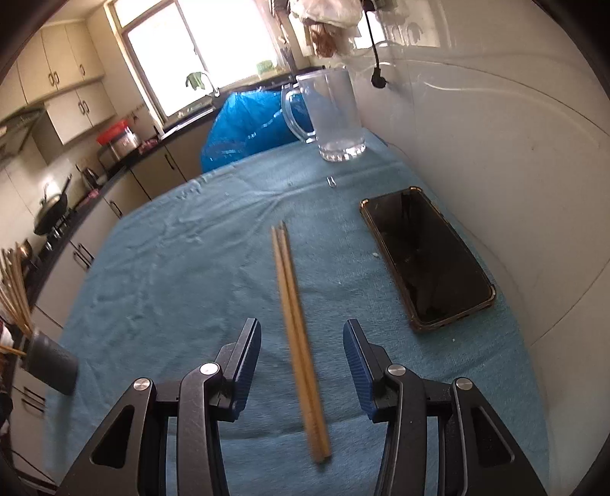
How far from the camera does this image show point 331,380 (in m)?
0.149

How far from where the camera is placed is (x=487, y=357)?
0.383 feet

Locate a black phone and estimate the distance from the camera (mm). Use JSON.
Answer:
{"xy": [427, 260], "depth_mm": 178}

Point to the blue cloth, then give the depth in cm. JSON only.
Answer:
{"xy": [172, 275], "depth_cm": 27.6}

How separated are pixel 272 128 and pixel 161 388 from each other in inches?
21.48

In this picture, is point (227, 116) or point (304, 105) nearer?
point (304, 105)

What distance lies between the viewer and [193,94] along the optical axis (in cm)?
143.5

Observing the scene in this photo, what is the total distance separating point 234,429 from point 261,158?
45.5cm

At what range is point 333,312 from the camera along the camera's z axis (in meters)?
0.184

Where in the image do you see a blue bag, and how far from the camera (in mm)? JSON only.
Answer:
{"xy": [248, 126], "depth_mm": 639}

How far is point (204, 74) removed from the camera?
45.47 inches

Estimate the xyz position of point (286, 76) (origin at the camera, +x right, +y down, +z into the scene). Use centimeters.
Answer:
(-11.0, -137.2, 131.9)

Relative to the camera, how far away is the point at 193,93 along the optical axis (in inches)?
56.14

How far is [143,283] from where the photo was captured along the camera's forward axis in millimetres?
287

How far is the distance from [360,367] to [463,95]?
369 millimetres

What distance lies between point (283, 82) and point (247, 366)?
158.2 cm

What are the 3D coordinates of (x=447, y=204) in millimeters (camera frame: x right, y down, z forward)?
(290, -116, 388)

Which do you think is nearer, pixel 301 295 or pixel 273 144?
pixel 301 295

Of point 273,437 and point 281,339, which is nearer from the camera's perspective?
point 273,437

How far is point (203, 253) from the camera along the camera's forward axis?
28.5 cm

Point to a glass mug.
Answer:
(332, 115)
